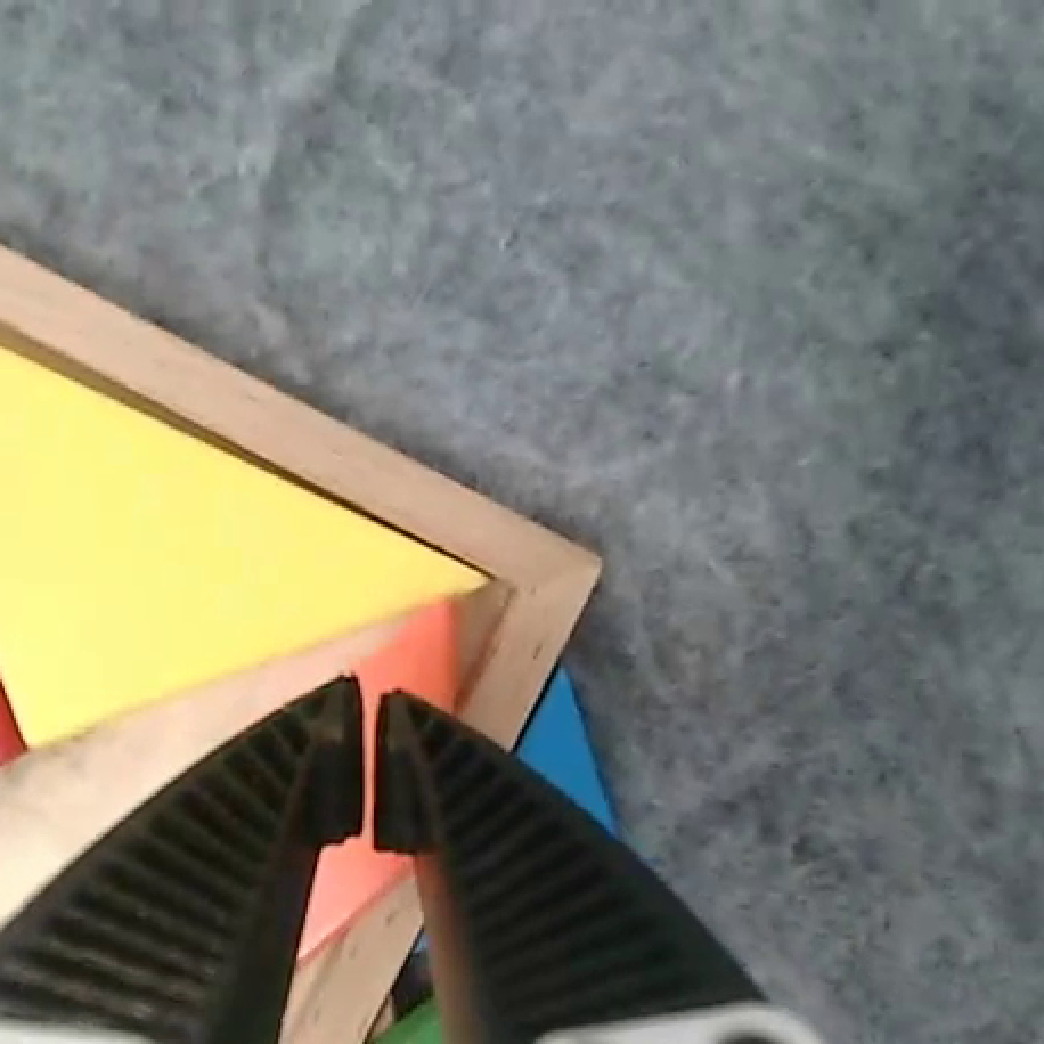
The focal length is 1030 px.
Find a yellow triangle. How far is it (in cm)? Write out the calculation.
Pixel: (137, 564)
Endpoints: (29, 742), (176, 428)
Size in the image = √((176 − 29)² + (742 − 428)²) = 347 px
Actual size ≈ 4.9 cm
Depth = focal length × actual size / size in the image = 1030 × 4.9 / 347 = 14.5 cm
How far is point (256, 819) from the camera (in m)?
0.10
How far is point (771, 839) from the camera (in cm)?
16.3
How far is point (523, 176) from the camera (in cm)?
15.9
